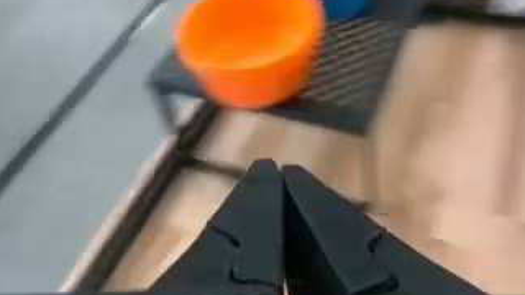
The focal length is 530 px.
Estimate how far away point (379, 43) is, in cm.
48.4
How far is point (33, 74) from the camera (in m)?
2.199
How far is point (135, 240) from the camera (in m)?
0.541
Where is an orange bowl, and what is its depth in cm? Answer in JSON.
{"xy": [253, 25], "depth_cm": 50.2}
